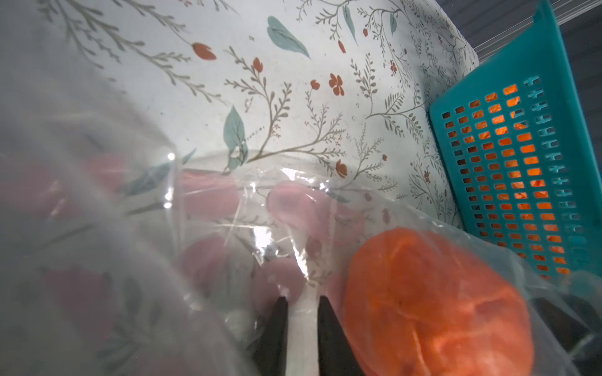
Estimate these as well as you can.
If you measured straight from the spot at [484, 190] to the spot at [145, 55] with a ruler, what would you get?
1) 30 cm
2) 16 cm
1
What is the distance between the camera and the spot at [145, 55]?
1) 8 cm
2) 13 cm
1
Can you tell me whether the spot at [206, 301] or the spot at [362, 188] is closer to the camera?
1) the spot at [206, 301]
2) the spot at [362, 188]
1
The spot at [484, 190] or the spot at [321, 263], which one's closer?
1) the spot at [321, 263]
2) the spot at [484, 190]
1
